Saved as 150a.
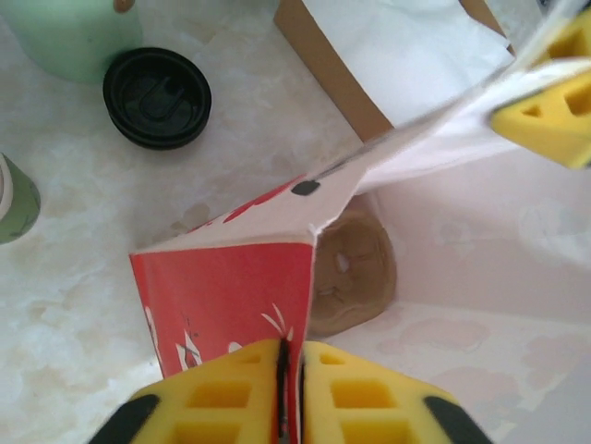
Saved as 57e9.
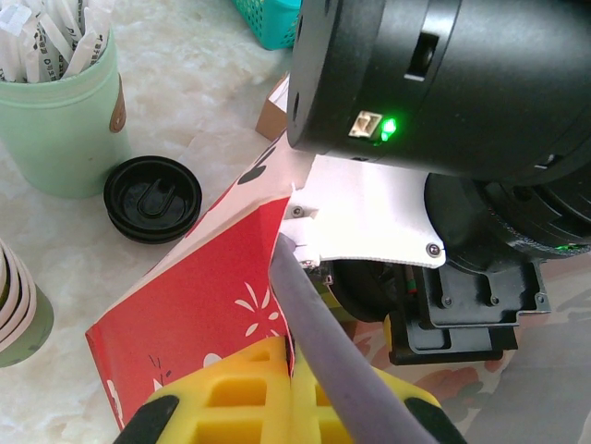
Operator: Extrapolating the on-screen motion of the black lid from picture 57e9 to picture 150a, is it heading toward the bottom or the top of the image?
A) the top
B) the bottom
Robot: A
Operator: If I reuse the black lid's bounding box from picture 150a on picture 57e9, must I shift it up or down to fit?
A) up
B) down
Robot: B
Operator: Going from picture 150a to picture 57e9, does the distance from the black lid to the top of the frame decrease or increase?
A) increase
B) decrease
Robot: A
